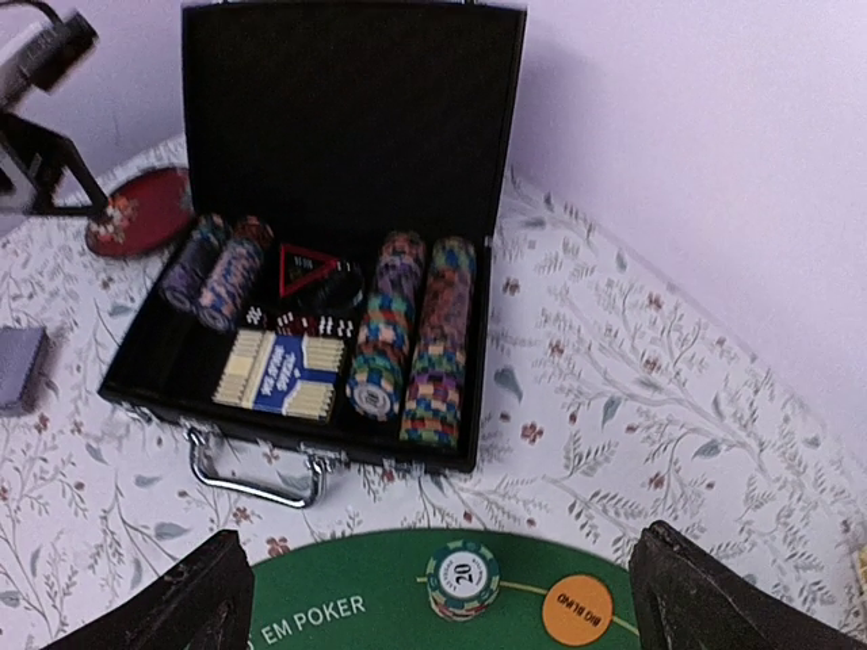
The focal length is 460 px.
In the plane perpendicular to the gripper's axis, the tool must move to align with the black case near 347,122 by 2.9 inches to the left and 3.4 inches up.
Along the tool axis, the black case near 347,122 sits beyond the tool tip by 13.2 inches.
